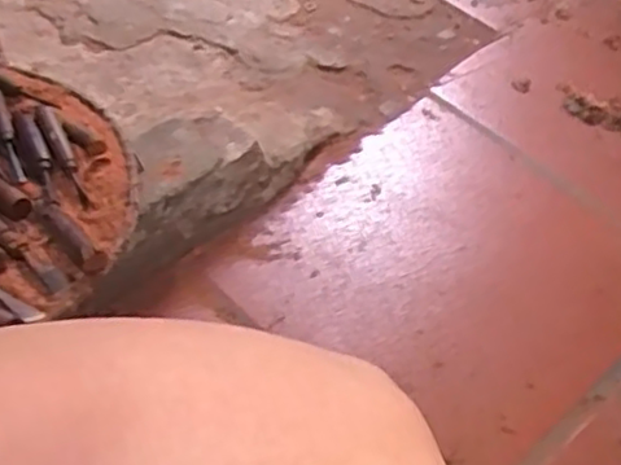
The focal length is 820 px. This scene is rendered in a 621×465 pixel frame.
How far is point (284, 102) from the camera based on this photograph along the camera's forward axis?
1.150 metres

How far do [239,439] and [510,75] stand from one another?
1210 mm

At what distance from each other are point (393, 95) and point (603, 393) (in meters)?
0.558

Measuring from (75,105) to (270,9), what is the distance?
1.669 ft

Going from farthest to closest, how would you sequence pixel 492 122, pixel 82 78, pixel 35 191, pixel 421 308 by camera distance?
pixel 492 122, pixel 82 78, pixel 421 308, pixel 35 191

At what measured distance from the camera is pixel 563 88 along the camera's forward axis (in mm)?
1335

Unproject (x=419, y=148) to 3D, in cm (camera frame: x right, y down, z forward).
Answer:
(15.6, -12.0, 117.2)

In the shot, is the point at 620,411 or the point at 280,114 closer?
the point at 620,411

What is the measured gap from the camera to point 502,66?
1.367 metres

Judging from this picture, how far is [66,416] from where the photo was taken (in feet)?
0.700

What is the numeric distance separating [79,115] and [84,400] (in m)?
0.756

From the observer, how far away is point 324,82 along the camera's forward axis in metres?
1.234

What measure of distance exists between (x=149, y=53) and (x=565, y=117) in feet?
2.109

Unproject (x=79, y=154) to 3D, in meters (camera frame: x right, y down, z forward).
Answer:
(-0.247, -0.083, 0.868)

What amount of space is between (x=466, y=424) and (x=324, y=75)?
2.001 feet

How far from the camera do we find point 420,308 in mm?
950

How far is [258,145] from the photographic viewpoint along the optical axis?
3.232 ft

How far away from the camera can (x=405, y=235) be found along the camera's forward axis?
3.409ft

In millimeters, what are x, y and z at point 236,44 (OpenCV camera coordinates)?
(-113, -286, 1243)

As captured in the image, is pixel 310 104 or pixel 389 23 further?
pixel 389 23

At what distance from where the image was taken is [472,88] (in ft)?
4.306

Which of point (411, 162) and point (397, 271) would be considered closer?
point (397, 271)

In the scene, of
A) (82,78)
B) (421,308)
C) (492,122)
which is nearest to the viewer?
(421,308)
